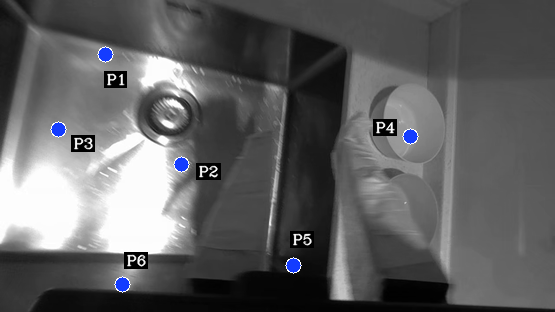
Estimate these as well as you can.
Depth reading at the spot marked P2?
55.5 cm

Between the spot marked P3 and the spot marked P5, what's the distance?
48.9 cm

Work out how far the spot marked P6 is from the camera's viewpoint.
47.3 cm

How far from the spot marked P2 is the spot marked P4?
43.2 cm

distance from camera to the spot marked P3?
49.0 cm

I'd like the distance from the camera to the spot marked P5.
52.6 cm

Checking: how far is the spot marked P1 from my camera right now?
52.7 cm

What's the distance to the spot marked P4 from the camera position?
48.6 cm

